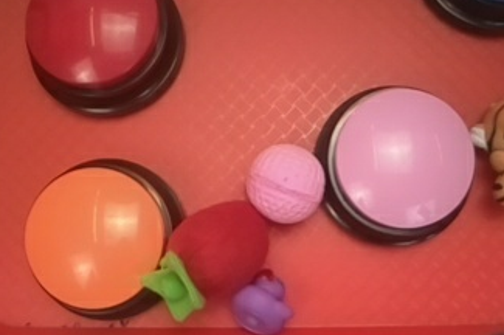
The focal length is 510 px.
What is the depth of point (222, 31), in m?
0.295
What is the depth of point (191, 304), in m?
0.237
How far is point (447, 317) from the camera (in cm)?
28.7
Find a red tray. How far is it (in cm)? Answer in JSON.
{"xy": [273, 24], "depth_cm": 29.6}
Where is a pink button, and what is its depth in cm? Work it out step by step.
Pixel: (402, 160)
Edge pixels: (352, 106), (455, 209)
Apparent size = sqrt((455 - 352)^2 + (209 - 106)^2) = 146 px
True size ≈ 7.3 cm
Depth = focal length * true size / apparent size = 510 * 7.3 / 146 = 25.5 cm
